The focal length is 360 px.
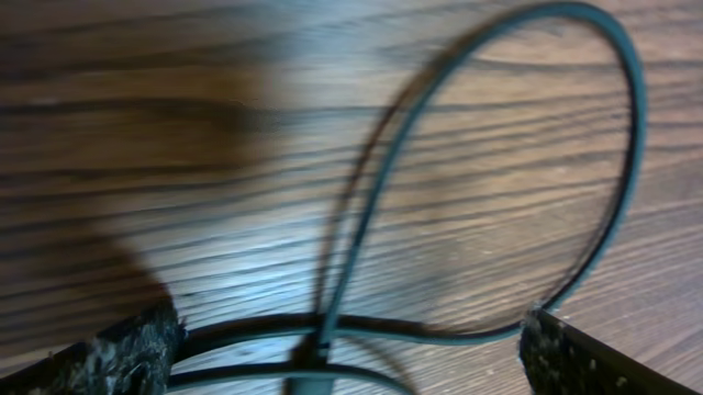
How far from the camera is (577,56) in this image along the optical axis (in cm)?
10.9

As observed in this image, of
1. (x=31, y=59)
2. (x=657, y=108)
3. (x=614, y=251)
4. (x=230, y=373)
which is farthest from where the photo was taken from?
(x=614, y=251)

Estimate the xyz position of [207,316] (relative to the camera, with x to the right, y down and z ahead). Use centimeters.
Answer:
(-4.0, 3.3, 9.9)

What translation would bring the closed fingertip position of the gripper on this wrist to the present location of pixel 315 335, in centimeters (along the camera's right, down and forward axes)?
(-1.1, 1.0, 1.8)

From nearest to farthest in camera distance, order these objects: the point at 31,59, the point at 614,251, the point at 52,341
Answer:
the point at 31,59 → the point at 52,341 → the point at 614,251

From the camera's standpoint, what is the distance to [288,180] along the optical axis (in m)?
0.092

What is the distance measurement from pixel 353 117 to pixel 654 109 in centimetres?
11.6

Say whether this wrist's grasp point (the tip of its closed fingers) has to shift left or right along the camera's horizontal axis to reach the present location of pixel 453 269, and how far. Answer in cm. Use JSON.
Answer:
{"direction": "right", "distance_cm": 3.6}

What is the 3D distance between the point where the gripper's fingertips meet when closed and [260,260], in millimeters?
30

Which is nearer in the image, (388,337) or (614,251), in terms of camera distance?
(388,337)

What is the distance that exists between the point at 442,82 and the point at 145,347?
9.9 centimetres

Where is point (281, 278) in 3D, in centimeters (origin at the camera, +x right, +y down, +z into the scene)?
(-2.0, 2.3, 10.3)

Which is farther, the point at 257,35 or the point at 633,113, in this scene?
the point at 633,113

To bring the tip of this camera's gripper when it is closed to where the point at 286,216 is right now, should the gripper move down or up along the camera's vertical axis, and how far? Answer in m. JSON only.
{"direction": "up", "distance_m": 0.029}

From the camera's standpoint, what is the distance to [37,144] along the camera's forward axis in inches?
2.82

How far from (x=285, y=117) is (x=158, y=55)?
0.029m

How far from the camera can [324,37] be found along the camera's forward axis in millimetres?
83

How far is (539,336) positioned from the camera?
0.282ft

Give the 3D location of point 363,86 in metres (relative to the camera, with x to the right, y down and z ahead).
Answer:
(0.003, -0.028, 0.090)

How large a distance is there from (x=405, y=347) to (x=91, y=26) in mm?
128

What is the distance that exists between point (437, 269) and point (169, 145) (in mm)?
89

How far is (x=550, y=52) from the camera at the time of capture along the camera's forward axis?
0.105 metres

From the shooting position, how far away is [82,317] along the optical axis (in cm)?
8.7

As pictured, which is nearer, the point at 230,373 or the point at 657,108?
the point at 230,373

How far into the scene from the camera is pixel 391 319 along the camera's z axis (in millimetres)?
123

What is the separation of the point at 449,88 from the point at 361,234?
1.89 inches

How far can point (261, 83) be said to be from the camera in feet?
0.268
